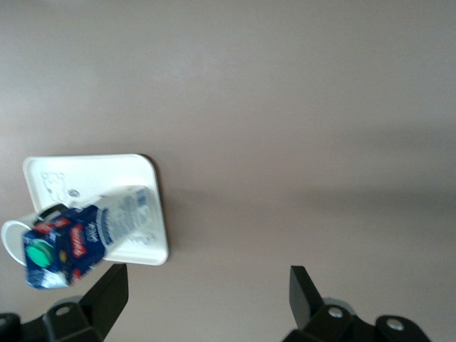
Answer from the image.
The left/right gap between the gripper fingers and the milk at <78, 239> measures 192 millimeters left.
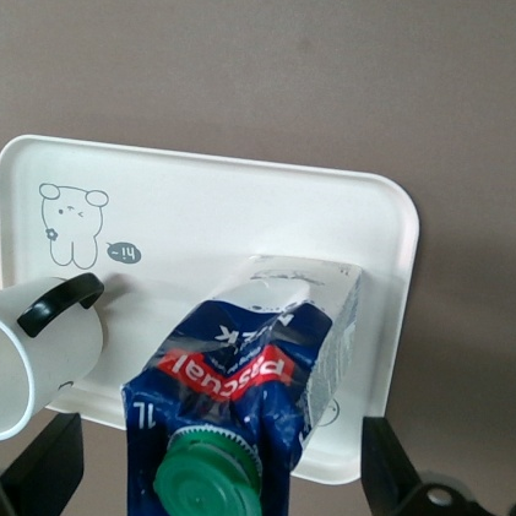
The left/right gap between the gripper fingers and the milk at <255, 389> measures 10 millimeters right.
